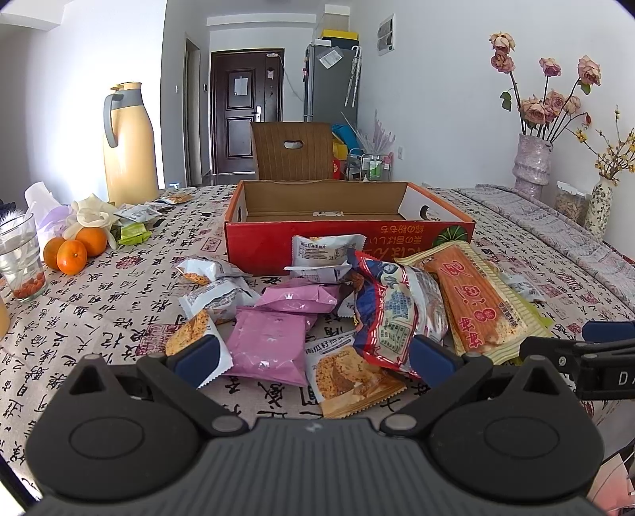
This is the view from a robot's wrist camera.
What distance separates the red-and-blue bag at column 401, row 314 from the long orange packet at column 472, row 302? Use inches. No need to be exact.
Answer: Somewhere around 4 in.
So which is further, the red-and-blue bag at column 401, row 314 or pixel column 235, row 479?
Answer: That would be the red-and-blue bag at column 401, row 314.
The long orange packet at column 472, row 302 further away than the yellow thermos jug at column 129, row 147? True or false?
Answer: False.
